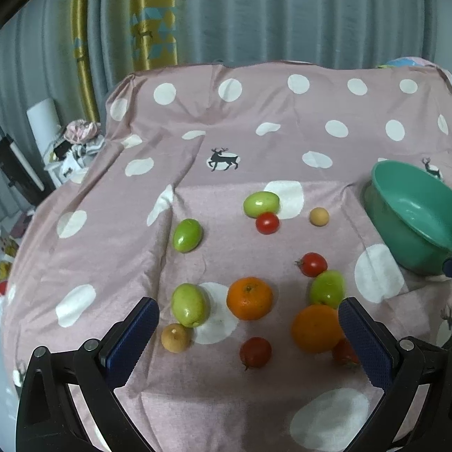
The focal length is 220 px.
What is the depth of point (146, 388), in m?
0.136
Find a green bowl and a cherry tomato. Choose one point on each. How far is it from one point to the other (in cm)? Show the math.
Green bowl: pixel (425, 225), depth ≈ 29.7 cm
Cherry tomato: pixel (313, 264), depth ≈ 23.0 cm
Offset across the image ≈ 25.6 cm
Depth offset = 29.7 - 23.0 = 6.7 cm
Distance = sqrt(offset across the image^2 + depth offset^2) = sqrt(25.6^2 + 6.7^2) = 26.5 cm
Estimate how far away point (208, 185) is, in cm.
31.6
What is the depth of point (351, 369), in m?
0.152
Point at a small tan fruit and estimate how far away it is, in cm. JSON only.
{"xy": [174, 337], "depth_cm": 17.2}
